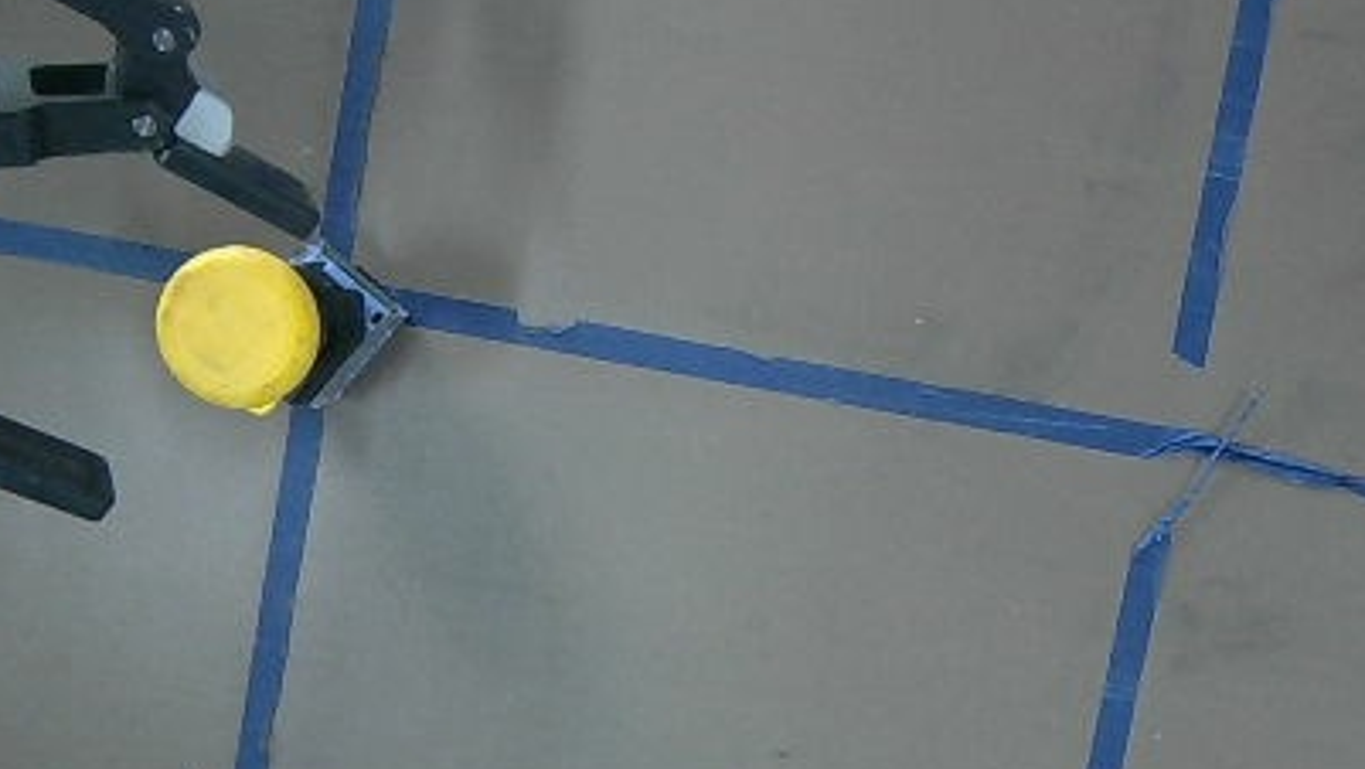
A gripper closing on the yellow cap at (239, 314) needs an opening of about 0.038 m.
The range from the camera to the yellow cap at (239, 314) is 0.379 m.
